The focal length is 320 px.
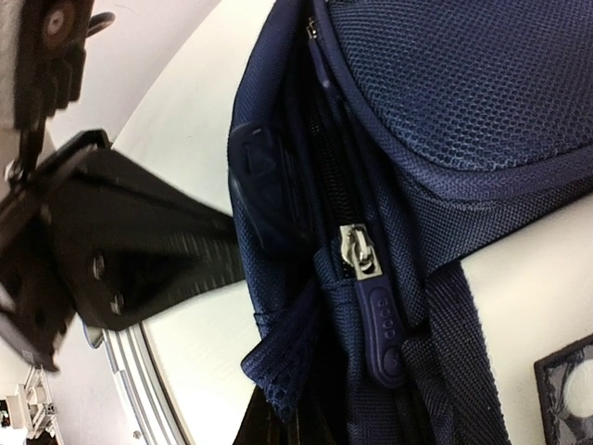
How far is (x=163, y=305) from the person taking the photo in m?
0.111

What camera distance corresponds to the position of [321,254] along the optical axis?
0.104 metres

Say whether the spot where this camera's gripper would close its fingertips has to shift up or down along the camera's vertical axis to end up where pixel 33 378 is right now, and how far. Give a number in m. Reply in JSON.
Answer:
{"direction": "down", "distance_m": 0.360}

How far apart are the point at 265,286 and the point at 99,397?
0.463 metres

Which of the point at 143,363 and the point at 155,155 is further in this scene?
the point at 155,155

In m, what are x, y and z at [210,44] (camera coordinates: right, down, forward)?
(-0.104, -0.235, 0.368)

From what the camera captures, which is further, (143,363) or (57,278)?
(143,363)

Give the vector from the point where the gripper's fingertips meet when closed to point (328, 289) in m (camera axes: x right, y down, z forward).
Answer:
(0.010, -0.030, 0.008)

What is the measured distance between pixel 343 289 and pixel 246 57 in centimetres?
30.4

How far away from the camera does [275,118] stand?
0.108 metres

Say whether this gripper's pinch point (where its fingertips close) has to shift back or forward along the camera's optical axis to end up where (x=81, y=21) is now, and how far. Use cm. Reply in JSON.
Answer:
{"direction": "back", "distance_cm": 2.0}

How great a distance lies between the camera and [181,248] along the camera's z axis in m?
0.100

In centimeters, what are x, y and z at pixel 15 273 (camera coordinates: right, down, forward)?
(-8.2, 1.5, 7.0)

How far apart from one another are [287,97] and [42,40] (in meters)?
0.088

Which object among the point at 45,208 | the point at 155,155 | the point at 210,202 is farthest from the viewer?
the point at 155,155

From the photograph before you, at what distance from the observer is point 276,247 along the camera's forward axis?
9.8 cm

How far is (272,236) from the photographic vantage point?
98 mm

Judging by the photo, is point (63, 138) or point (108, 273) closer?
point (108, 273)

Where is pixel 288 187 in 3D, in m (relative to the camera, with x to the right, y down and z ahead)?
(0.000, -0.011, 0.103)

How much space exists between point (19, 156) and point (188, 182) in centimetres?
24.3

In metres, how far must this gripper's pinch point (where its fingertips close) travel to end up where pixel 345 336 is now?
0.022

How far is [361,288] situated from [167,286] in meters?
0.069

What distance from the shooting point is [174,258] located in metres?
0.104

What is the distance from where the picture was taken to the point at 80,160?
9.6 centimetres

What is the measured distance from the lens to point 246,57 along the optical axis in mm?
319

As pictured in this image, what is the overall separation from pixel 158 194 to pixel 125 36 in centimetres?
43.0

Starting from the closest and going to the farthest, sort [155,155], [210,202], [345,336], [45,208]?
[45,208] → [345,336] → [210,202] → [155,155]
